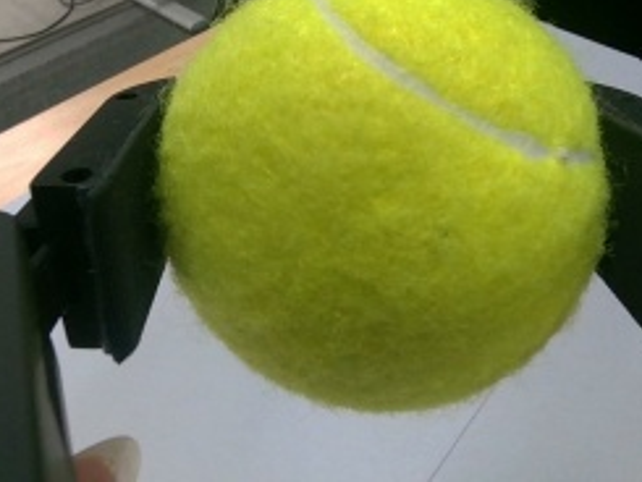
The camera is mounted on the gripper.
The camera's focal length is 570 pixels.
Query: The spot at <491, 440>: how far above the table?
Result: about 0.0 inches
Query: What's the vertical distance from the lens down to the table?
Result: about 10.8 inches
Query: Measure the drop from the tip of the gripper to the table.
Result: about 8.0 inches
